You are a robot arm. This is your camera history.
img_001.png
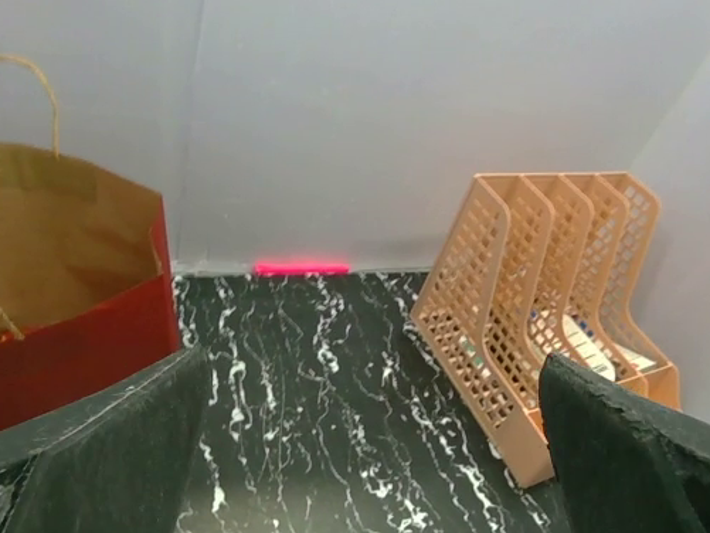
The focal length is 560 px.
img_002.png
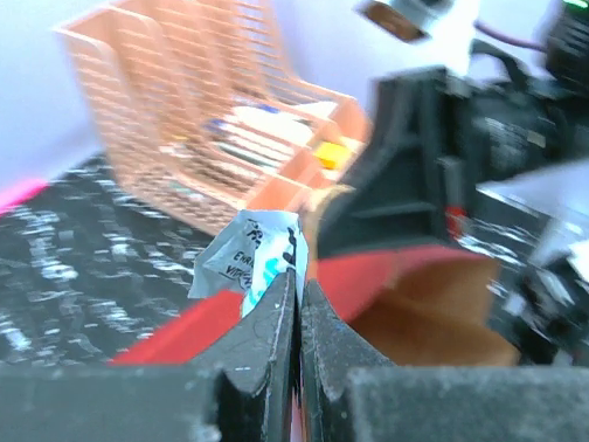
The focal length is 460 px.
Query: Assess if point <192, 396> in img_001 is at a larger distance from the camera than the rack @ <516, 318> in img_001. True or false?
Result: false
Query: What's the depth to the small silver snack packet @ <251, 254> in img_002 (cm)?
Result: 16.0
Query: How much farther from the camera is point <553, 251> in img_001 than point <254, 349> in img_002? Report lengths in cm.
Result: 75.3
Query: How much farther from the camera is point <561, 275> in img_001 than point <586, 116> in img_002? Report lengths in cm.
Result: 57.6
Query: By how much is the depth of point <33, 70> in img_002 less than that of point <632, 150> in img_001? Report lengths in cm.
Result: 30.3
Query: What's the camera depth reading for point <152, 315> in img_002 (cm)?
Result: 60.2
